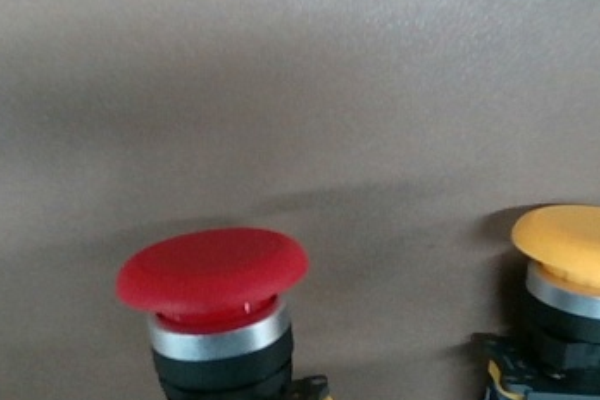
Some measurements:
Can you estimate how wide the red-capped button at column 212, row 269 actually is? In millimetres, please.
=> 37 millimetres
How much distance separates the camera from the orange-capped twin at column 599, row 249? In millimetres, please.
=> 149 millimetres
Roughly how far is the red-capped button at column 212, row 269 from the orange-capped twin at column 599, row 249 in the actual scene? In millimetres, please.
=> 86 millimetres
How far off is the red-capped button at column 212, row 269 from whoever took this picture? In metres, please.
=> 0.132 metres
